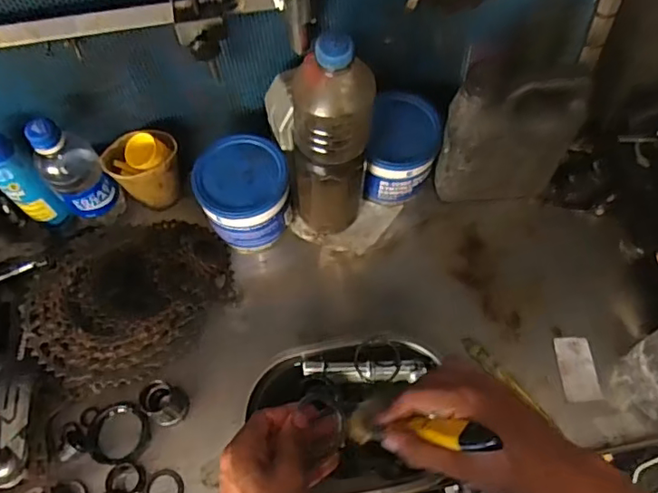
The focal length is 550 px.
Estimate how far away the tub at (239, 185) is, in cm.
64.0
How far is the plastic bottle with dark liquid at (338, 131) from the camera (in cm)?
55.8
